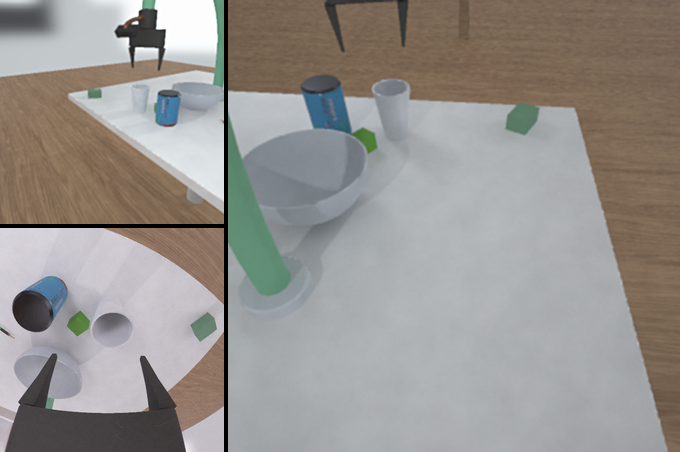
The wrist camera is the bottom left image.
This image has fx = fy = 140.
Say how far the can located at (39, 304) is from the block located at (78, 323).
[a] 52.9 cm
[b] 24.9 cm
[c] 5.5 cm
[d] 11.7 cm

[d]

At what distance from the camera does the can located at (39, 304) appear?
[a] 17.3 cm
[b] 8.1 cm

[a]

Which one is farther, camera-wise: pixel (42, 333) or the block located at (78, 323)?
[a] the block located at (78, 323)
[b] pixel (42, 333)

[b]

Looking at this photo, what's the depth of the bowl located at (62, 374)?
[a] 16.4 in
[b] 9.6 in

[a]

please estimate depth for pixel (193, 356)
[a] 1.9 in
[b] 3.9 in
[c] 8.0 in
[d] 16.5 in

[d]

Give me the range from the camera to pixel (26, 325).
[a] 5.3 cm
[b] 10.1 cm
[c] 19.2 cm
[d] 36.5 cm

[c]

